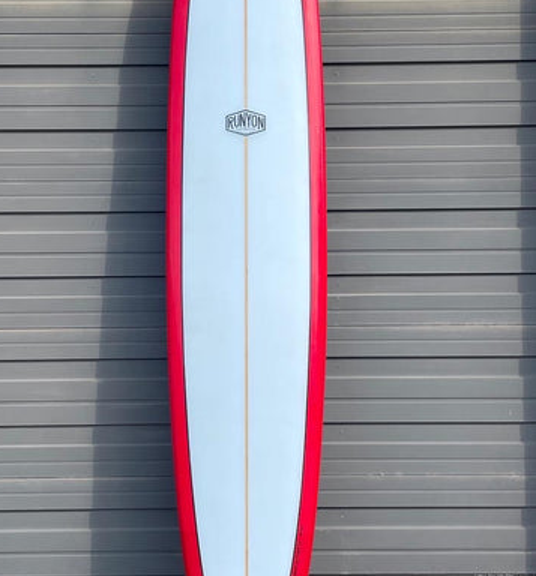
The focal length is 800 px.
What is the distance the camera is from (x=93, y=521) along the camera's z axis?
8.85 ft

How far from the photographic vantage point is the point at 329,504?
2.73m

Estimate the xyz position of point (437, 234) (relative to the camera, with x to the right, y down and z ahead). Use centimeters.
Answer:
(57, -18, 275)

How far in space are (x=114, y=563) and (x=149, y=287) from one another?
36.7 inches

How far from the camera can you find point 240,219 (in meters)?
2.44

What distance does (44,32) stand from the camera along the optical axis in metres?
2.70

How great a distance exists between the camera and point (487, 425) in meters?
2.75

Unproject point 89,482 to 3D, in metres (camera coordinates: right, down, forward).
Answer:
(-0.60, 0.65, 2.70)

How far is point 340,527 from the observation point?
2.73 m

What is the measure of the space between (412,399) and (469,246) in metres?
0.55

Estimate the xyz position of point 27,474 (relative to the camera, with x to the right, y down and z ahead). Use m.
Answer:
(-0.81, 0.63, 2.70)

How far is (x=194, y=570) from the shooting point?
243 centimetres

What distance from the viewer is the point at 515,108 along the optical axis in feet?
9.03

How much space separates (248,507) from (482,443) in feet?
2.82

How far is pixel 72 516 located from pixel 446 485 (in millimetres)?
1261

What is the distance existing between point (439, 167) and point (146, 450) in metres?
1.38

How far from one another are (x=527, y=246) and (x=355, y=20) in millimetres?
971

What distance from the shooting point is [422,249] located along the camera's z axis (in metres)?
2.75
